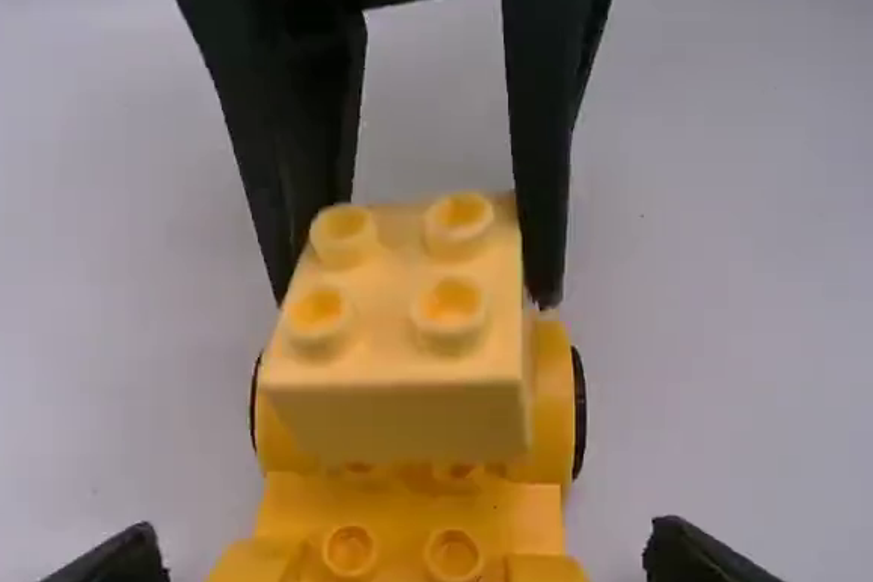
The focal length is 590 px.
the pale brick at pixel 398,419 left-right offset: left 0.1 cm
